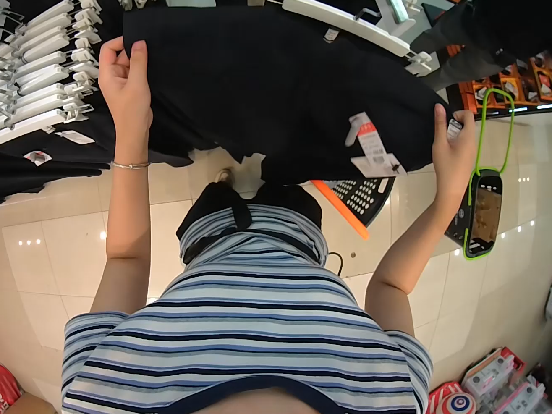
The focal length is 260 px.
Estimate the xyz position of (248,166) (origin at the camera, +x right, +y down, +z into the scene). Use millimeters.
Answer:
(-151, -227, 1452)

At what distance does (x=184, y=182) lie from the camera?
1.438 meters

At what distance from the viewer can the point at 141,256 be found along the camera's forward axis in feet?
1.093

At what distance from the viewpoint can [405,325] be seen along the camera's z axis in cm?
31.2

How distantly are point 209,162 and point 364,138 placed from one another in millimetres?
1140

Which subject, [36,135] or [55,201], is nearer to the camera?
[36,135]

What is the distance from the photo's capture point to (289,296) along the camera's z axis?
245mm

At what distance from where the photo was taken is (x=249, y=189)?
1.491m

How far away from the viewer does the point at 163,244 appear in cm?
145.7

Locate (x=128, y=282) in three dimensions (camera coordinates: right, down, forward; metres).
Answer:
(-0.187, 0.100, 0.285)

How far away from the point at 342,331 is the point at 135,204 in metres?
0.284

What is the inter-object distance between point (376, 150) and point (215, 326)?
33.0 centimetres

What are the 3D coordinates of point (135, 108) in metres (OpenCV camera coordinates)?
(-0.138, -0.101, 0.221)

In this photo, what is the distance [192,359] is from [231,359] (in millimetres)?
32

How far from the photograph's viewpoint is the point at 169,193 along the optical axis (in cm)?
142.5

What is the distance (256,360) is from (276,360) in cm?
1.8

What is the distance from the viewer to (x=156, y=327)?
7.82 inches

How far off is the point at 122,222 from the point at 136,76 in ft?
0.614

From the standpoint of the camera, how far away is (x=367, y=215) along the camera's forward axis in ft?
3.077
